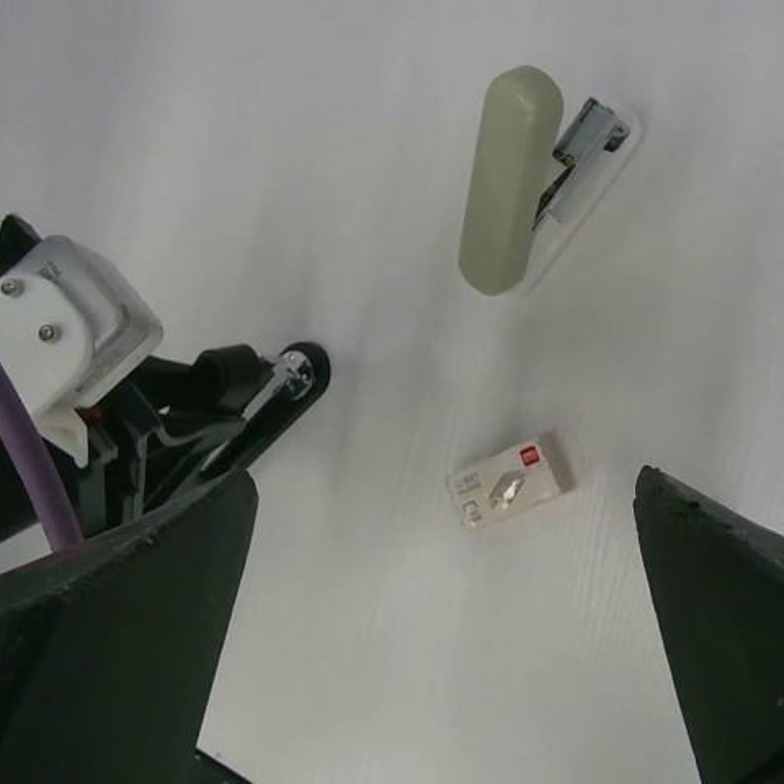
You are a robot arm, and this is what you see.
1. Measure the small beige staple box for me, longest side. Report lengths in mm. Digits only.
57
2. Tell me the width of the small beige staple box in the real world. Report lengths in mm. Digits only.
29
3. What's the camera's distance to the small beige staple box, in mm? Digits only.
308
